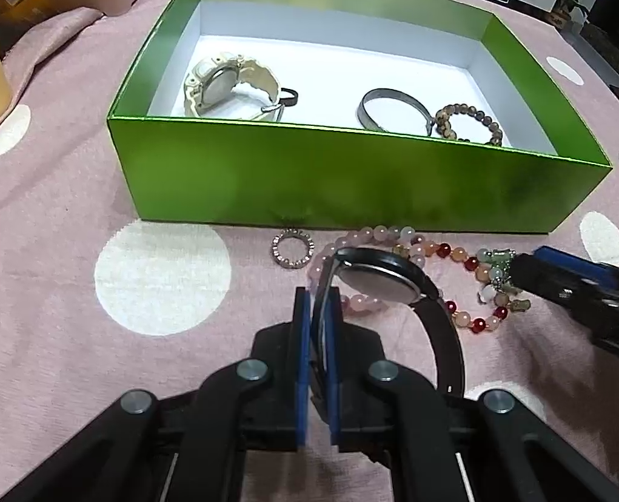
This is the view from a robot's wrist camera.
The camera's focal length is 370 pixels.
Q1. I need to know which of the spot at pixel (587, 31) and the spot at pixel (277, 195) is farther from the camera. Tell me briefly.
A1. The farther one is the spot at pixel (587, 31).

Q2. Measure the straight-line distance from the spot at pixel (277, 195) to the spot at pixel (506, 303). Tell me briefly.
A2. Roughly 14.4 centimetres.

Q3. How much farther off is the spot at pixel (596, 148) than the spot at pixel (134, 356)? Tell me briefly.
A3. About 2.4 centimetres further away.

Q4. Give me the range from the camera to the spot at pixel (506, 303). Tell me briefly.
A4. That's 19.5 centimetres.

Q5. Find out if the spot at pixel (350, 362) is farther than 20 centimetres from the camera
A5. no

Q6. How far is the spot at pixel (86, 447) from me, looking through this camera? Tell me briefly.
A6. Maybe 5.5 centimetres.

